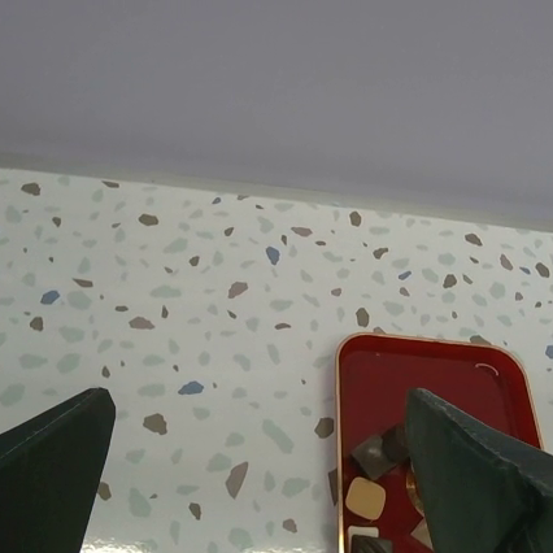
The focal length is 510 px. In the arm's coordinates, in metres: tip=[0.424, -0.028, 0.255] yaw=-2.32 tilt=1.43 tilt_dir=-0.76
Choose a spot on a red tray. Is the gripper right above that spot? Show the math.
Red tray: pixel (477, 377)
Going straight down, the gripper lands at: (223, 542)
Gap right in the image ≈ 0.214 m
Gap up in the image ≈ 0.140 m
Image right, in the arm's axes = (cos(yaw), sin(yaw)) = (cos(-2.32), sin(-2.32)) = (-0.681, -0.732)
Image up, in the arm's axes = (-sin(yaw), cos(yaw)) = (0.732, -0.681)
Move = gap right × image right + gap up × image up = 0.214 × (-0.681, -0.732) + 0.140 × (0.732, -0.681) = (-0.043, -0.252) m
New position = tip + move = (0.424, -0.028) + (-0.043, -0.252) = (0.381, -0.280) m
Distance to move = √((-0.043)² + (-0.252)²) = 0.256 m
Lined up (within 0.02 m)? 0.256 ≥ 0.02, so no
